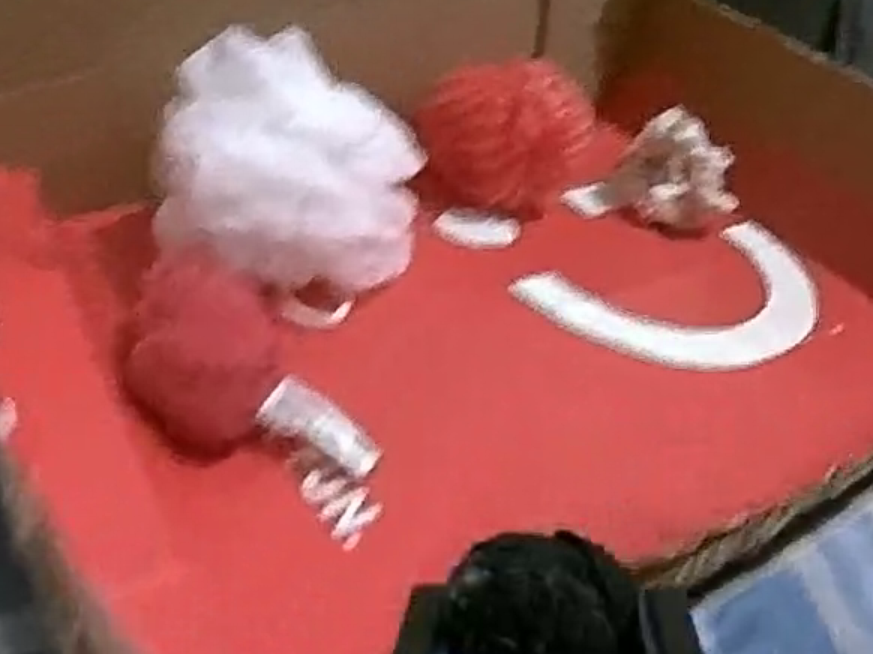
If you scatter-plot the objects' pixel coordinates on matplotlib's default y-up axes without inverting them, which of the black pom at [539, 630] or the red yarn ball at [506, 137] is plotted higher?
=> the black pom
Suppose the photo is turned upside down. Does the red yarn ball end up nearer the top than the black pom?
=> no
